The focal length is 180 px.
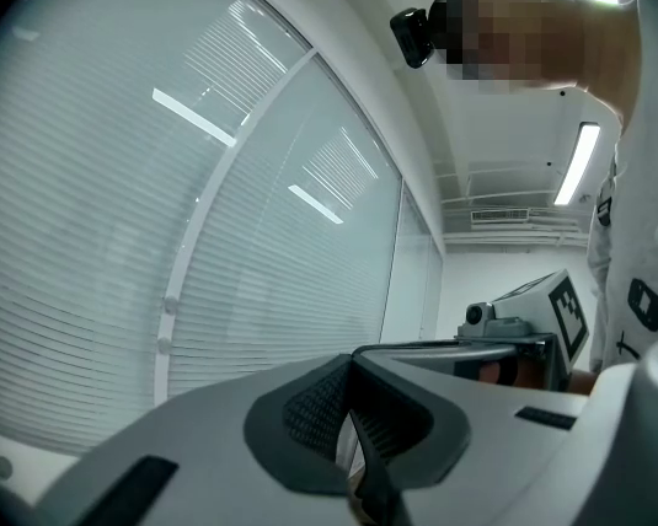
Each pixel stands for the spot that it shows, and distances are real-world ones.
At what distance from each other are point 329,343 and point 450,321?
2688 millimetres

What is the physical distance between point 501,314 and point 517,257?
3846 mm

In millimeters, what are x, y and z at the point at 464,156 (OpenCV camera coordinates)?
(1816, -1505, 1966)

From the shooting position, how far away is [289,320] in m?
0.614

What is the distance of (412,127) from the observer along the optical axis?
1.624 metres

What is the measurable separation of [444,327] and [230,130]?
10.767ft

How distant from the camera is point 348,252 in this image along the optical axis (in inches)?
33.52

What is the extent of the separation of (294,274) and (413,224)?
135.3 centimetres

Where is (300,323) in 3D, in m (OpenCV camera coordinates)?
(-0.104, 0.218, 0.647)

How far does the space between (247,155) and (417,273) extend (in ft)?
5.361

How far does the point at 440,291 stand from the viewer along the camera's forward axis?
2780 mm

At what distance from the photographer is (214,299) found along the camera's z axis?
441 mm

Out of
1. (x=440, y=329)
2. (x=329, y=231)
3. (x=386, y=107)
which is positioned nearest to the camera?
(x=329, y=231)

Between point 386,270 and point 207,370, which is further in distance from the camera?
point 386,270

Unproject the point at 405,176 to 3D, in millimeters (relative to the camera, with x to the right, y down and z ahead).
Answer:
(604, -714, 1352)

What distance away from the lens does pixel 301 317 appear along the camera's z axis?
2.139ft

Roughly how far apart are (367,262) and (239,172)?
2.338 feet

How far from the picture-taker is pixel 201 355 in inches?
15.91

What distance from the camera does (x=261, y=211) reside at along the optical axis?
0.541m

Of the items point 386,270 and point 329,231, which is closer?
point 329,231

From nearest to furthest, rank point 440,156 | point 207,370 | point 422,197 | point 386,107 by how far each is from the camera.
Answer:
1. point 207,370
2. point 386,107
3. point 422,197
4. point 440,156

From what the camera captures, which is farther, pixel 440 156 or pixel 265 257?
pixel 440 156

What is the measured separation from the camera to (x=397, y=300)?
126.2 cm
